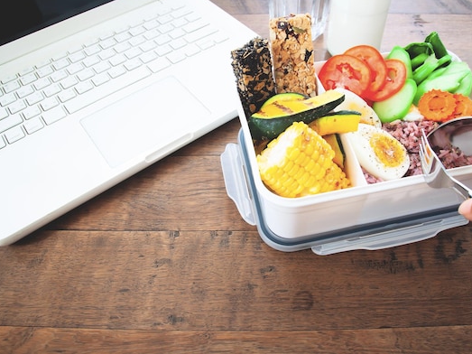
straight-line distance the boiled egg half seen at x=379, y=153 to the sliced zucchini seen at x=291, y=113: 7.0 centimetres
the grilled corn on the cob depth (from camera): 28.6 centimetres
Euclidean the container lid seen at x=329, y=238–the grilled corn on the cob seen at x=300, y=163: 6.1 centimetres
the boiled egg half seen at x=379, y=153 vs point x=164, y=122 closest: The boiled egg half seen at x=379, y=153
the sliced zucchini seen at x=291, y=113 distance to camera: 30.1 centimetres
point x=296, y=290 vs point x=23, y=72 closest: Point x=296, y=290
